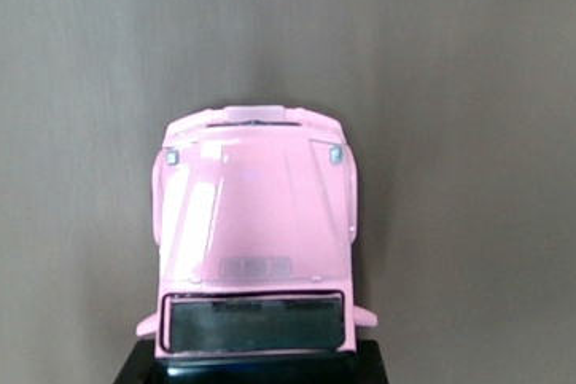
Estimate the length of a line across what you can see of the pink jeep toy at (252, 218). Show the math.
Physical size: about 5.8 cm
Edge pixels: (248, 106), (257, 352)
Apparent size = sqrt((257 - 248)^2 + (352 - 106)^2) = 246 px
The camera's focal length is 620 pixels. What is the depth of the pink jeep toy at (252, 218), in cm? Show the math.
Depth = focal length * physical size / apparent size = 620 * 5.8 / 246 = 14.6 cm
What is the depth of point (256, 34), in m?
0.171
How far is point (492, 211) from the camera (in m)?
0.180
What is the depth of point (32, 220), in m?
0.173
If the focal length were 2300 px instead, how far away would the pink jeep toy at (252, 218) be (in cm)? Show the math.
Depth = focal length * physical size / apparent size = 2300 * 5.8 / 246 = 54.2 cm
